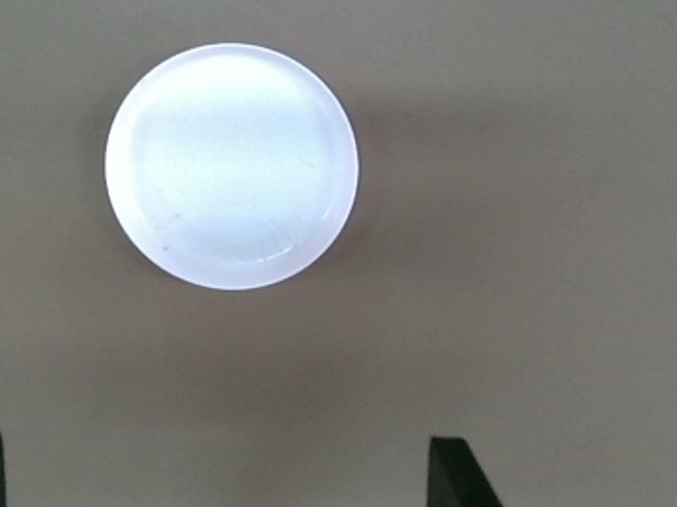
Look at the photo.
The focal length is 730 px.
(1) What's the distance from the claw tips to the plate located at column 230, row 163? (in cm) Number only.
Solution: 38.9
